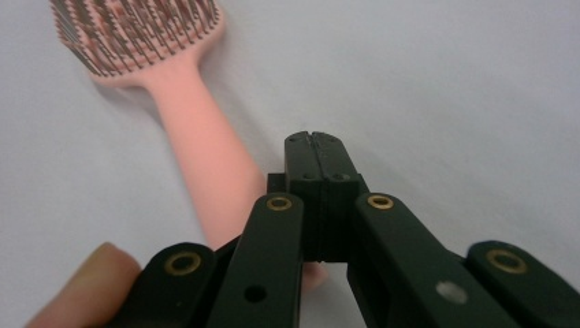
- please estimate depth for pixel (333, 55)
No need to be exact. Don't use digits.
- Seventeen centimetres.
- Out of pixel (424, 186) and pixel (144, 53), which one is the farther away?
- Pixel (144, 53).
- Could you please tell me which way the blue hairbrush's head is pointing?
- The hairbrush is actually pink, and its head points towards the upper left.
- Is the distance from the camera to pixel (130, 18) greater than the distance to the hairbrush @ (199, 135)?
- Yes.
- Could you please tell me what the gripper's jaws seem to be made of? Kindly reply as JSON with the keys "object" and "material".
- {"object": "gripper jaws", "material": "probably plastic, with brass-coloured metal rings at the joints"}
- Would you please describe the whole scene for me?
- A pink hairbrush lies on a plain, pale surface, with its bristled head towards the upper left. A black gripper reaches in from the bottom with its jaws closed, covering part of the brush's handle. What looks like a person's fingertip is visible at the lower left.
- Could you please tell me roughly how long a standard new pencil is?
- About 19 centimetres.
